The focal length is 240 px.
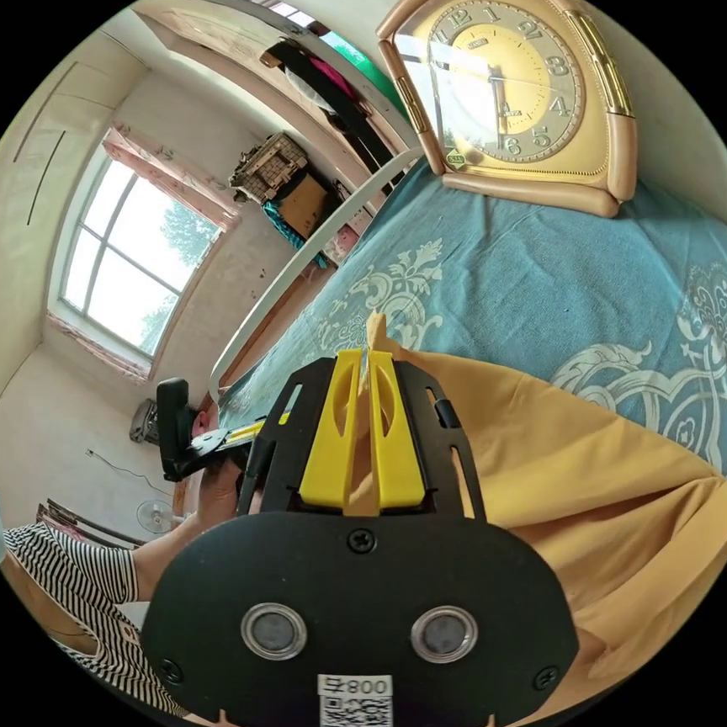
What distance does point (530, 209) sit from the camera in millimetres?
241

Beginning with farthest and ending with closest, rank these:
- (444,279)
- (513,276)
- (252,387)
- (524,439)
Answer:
1. (252,387)
2. (444,279)
3. (513,276)
4. (524,439)

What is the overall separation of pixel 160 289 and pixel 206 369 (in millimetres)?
1377

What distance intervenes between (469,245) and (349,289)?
25.2 cm

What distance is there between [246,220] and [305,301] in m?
1.253

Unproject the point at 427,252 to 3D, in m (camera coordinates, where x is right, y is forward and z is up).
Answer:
(0.106, 0.352, 0.181)

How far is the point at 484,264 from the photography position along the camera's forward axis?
265 millimetres

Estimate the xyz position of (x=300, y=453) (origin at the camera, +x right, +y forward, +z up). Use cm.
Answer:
(-2.0, 7.0, -2.8)

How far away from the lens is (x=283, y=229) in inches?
69.79

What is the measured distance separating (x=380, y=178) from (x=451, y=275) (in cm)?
33.7

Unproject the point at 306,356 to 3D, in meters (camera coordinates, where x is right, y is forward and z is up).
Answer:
(-0.113, 0.461, 0.014)

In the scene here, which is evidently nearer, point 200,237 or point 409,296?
point 409,296

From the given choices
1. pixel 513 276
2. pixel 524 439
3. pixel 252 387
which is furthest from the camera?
pixel 252 387

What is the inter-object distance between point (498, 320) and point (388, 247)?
0.990 ft

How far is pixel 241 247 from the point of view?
7.784 ft

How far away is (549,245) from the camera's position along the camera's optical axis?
0.678ft

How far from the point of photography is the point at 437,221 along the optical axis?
371mm

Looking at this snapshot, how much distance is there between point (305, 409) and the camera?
0.084m

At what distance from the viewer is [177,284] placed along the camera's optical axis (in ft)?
7.829

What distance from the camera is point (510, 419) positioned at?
168 millimetres

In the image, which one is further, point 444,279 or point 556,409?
point 444,279

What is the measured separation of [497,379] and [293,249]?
9.654 feet

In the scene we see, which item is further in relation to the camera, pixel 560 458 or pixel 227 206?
pixel 227 206
